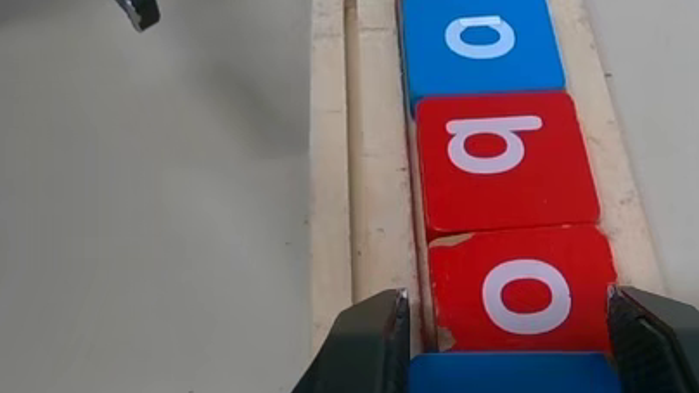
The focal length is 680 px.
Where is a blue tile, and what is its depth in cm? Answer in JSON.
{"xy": [481, 38], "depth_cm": 14.4}
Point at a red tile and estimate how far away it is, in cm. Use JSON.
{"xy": [502, 158], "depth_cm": 12.8}
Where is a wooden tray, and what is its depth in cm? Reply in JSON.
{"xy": [345, 191], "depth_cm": 13.2}
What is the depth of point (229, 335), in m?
0.12
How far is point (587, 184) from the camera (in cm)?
12.5
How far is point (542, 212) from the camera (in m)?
0.12
